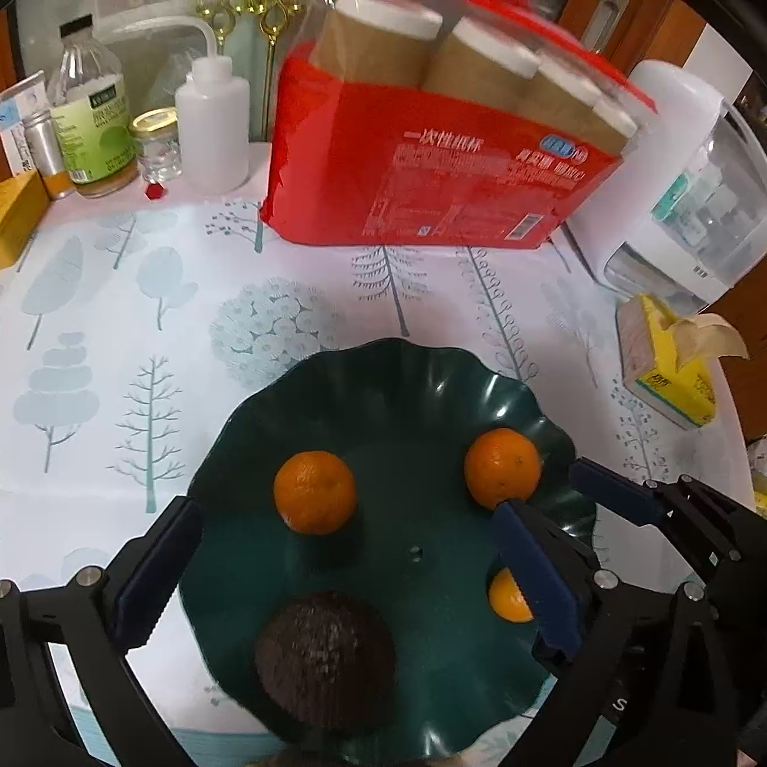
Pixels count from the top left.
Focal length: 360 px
Q1. If you stretched a string from the dark green scalloped bowl at (399, 408) straight to the large orange at (314, 488), how long would it be? Use m.
A1. From the dark green scalloped bowl at (399, 408) to the large orange at (314, 488) it is 0.078 m.

Q2. i need the depth for the large orange at (314, 488)
Use m.
A2. The distance between the camera and the large orange at (314, 488) comes out to 0.156 m.

Q3. open gripper how much for the large orange at (314, 488)? Use m.
A3. The large orange at (314, 488) has a width of 0.038 m.

Q4. Depth estimate for the dark green scalloped bowl at (399, 408), please. Use m.
A4. From where the picture was taken, the dark green scalloped bowl at (399, 408) is about 0.210 m away.

